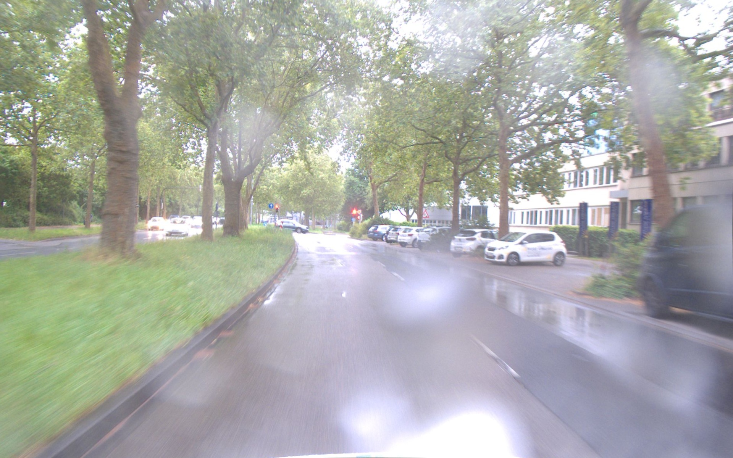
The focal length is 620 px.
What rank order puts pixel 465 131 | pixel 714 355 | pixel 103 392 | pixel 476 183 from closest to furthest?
1. pixel 103 392
2. pixel 714 355
3. pixel 465 131
4. pixel 476 183

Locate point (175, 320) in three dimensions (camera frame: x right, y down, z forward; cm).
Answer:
(-233, 107, 730)

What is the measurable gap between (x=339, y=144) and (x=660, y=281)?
163ft

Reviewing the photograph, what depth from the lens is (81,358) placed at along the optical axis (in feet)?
16.8

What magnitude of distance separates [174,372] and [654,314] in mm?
8870

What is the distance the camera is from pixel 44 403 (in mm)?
4010

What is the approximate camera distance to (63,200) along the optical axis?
6673cm

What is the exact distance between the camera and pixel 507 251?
26.1 m

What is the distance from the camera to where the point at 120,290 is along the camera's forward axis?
8.33 m

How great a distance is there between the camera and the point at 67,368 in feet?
16.5

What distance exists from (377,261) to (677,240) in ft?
45.7

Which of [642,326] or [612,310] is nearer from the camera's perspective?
[642,326]

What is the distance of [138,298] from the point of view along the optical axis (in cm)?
864

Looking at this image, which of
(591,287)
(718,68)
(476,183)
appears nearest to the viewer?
(591,287)

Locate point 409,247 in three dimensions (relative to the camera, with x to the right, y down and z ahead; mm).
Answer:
(2341, 1295, 38623)

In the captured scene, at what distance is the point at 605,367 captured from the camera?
7027mm

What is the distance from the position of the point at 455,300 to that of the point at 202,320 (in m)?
6.20

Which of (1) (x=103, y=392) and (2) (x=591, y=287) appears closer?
(1) (x=103, y=392)

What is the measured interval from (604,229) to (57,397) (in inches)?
1443

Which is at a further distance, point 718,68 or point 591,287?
point 718,68

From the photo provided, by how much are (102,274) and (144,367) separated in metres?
5.72

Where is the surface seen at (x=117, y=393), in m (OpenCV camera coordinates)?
(-2.03, 1.28, 4.91)

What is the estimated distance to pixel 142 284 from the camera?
31.9ft
